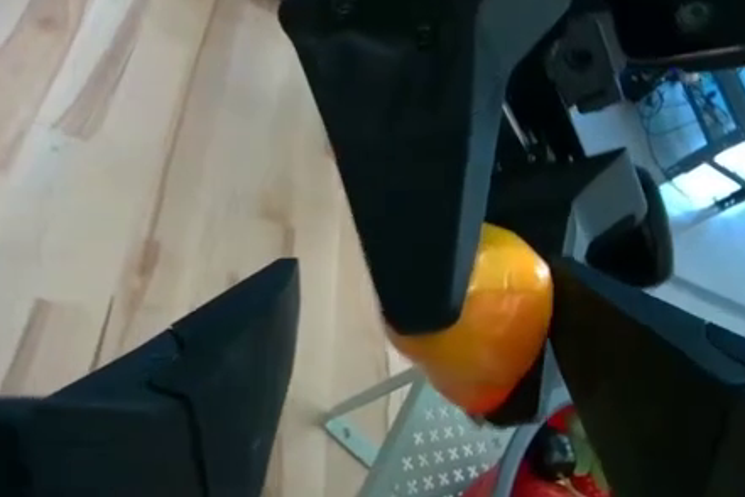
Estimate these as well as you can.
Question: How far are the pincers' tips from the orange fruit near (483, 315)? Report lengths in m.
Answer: 0.021

